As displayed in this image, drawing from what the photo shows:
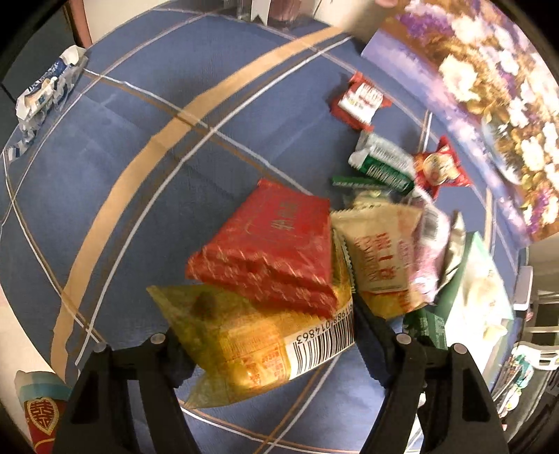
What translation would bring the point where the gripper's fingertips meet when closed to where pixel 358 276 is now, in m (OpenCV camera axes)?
(0.055, -0.009, 0.007)

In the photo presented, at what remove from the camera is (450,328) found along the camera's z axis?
0.616 feet

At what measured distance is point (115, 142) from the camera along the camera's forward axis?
0.486 ft

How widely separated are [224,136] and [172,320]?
156 mm

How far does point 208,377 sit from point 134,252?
4.74 inches

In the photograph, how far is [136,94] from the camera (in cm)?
15.9

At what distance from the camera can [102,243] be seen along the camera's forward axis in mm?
135

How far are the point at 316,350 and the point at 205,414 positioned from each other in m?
0.139

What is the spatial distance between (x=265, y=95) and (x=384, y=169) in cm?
13.9

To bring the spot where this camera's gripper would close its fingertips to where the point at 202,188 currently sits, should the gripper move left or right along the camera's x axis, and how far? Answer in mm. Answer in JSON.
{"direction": "left", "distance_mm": 60}

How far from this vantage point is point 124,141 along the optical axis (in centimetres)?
15.0

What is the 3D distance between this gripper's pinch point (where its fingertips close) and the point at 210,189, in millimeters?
97

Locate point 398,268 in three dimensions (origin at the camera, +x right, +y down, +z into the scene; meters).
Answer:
(0.077, 0.018, 0.122)

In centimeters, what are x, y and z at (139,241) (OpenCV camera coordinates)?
(-10.9, 0.2, 14.3)

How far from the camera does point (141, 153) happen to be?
6.01 inches

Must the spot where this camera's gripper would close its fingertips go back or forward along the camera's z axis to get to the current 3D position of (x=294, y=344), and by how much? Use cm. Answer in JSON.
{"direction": "back", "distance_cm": 5.6}

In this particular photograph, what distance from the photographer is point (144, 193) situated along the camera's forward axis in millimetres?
149

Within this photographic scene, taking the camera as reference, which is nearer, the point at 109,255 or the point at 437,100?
the point at 109,255

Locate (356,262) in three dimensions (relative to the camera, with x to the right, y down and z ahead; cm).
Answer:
(5.1, 1.5, 13.4)

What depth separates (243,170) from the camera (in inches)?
6.64

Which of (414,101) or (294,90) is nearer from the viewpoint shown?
(294,90)

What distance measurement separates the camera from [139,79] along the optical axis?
0.531 ft

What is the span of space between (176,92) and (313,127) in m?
0.150

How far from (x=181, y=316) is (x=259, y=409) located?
13.3cm

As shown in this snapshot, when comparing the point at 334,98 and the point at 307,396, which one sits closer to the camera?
the point at 307,396

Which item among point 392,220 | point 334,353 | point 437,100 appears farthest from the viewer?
point 437,100

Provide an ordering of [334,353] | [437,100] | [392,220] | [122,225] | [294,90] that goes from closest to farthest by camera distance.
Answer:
[334,353] → [392,220] → [122,225] → [294,90] → [437,100]
